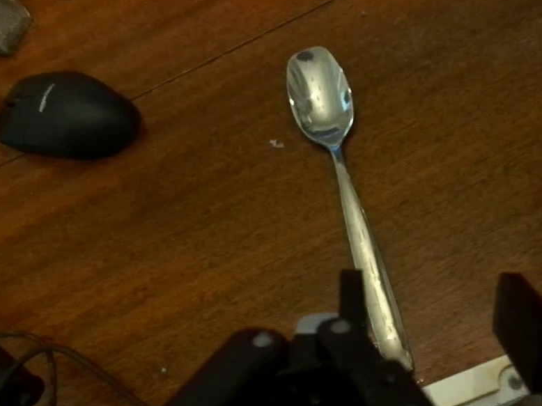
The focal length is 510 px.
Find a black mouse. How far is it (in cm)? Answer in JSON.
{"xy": [66, 118], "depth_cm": 33.8}
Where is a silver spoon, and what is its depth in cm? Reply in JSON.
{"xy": [320, 95], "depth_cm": 30.9}
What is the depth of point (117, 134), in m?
0.347
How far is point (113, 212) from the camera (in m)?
0.338
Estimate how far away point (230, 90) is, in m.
0.355
